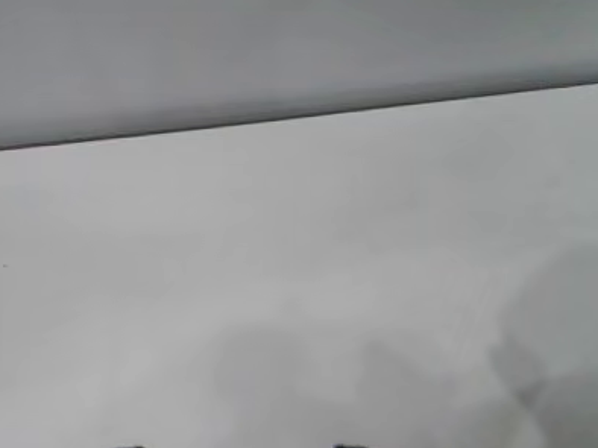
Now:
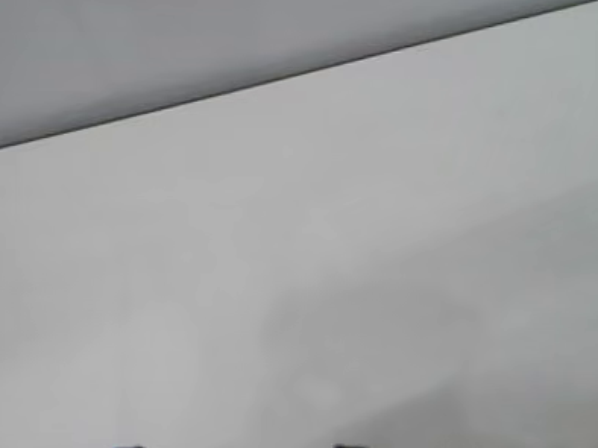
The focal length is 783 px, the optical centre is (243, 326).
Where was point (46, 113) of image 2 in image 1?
[55, 120]
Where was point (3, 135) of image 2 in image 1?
[9, 138]
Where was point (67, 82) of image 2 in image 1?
[82, 93]
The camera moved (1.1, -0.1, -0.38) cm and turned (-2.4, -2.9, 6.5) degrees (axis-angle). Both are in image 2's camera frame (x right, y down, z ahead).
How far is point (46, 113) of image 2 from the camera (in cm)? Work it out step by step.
In image 1: (55, 120)
Lens distortion: small
Without the rotation = (55, 120) rotated by (2.4, 2.9, -6.5) degrees = (71, 108)
Shift in x = 71 - 46 = 25 px
Pixels from centre = 71 - 243 = -172 px
Depth = (focal length * move right - pixels from centre * move ahead) / shift = (783 * 1.1 - (-172) * (-0.38)) / 25 = (861.3 - 65.36) / 25 = 795.94 / 25 = 31.8 cm
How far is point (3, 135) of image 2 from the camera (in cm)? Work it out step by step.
In image 1: (9, 138)
Lens distortion: small
Without the rotation = (9, 138) rotated by (2.4, 2.9, -6.5) degrees = (28, 131)
Shift in x = 28 - 3 = 25 px
Pixels from centre = 28 - 243 = -215 px
Depth = (focal length * move right - pixels from centre * move ahead) / shift = (783 * 1.1 - (-215) * (-0.38)) / 25 = (861.3 - 81.7) / 25 = 779.6 / 25 = 31.2 cm
